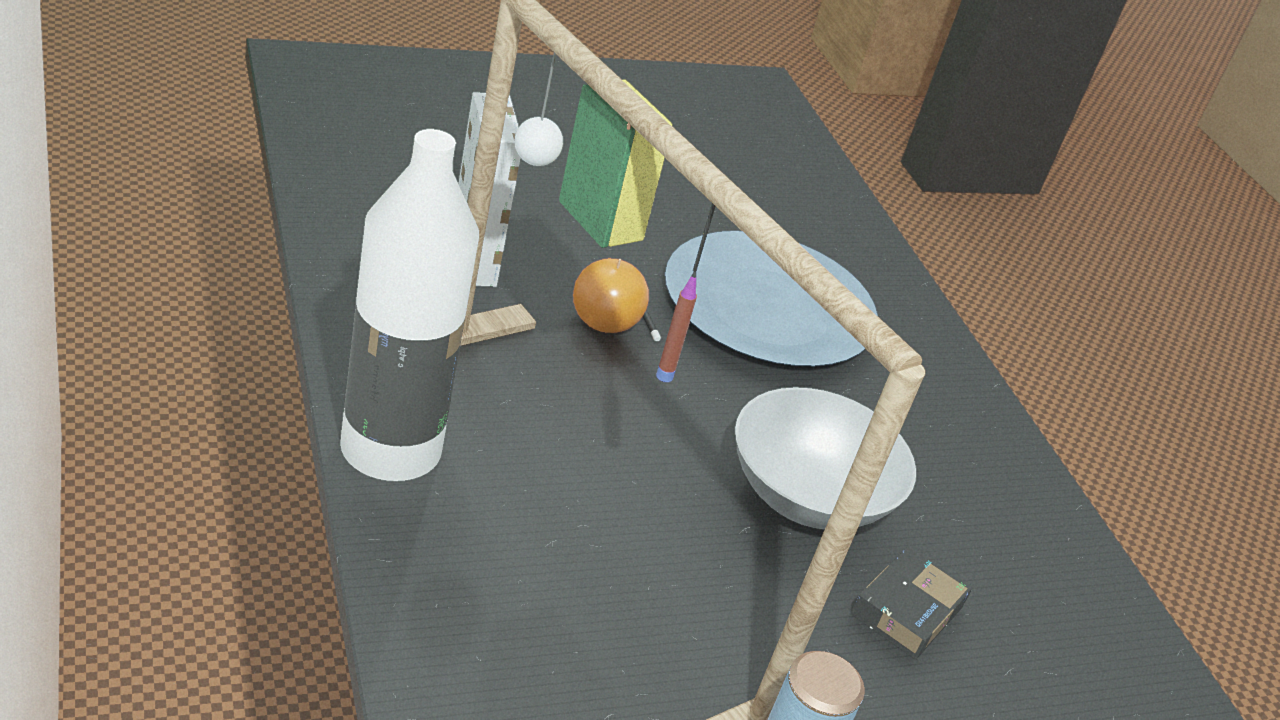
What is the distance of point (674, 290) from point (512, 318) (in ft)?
0.609

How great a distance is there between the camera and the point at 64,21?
2977 mm

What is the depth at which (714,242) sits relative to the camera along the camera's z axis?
1.588 meters

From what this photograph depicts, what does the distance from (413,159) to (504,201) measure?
33.4 centimetres

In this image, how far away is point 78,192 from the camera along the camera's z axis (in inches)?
99.84

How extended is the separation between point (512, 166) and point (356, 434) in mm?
324

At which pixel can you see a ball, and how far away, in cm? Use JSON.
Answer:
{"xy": [538, 141], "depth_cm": 116.8}

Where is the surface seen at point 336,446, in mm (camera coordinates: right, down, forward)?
(-262, 75, 1238)

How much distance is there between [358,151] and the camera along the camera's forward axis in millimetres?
1607

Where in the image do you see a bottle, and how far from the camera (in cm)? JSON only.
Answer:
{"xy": [409, 317], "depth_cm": 111.2}

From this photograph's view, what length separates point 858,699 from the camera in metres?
0.968

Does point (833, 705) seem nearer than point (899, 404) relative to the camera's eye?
No

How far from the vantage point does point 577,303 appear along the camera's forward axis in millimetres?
1420

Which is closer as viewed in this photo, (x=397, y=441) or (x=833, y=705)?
(x=833, y=705)

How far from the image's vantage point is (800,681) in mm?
967

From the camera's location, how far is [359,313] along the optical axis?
1.138 metres

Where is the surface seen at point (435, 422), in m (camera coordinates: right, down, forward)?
(-0.171, 0.052, 1.201)

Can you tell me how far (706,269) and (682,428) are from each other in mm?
262

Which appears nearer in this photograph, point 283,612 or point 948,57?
point 283,612
